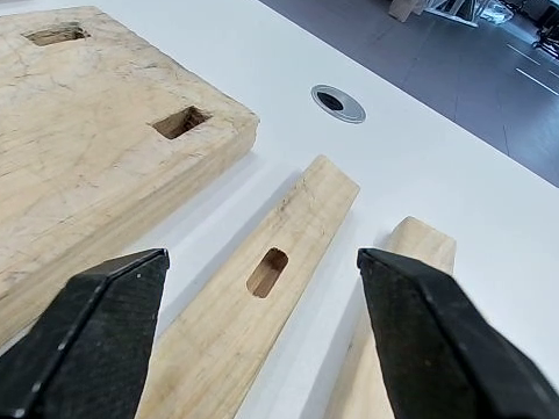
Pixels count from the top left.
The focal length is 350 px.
**Is pixel x=242, y=381 in excess of 30 cm from the lens?
A. Yes
B. No**
B

**If I'm looking through this camera, how far away is pixel x=223, y=274?
A. 27.7 cm
B. 7.0 cm
C. 13.9 cm**
C

**Please compute the straight-line distance between pixel x=242, y=381 and pixel x=37, y=64.
A. 37.5 cm
B. 17.9 cm**
B

**Compare pixel x=98, y=355 with pixel x=169, y=152: which one is closer to the camera?
A. pixel x=169, y=152
B. pixel x=98, y=355**
B

**Is pixel x=219, y=346 further away from the camera than pixel x=37, y=64?
A. No
B. Yes**
A

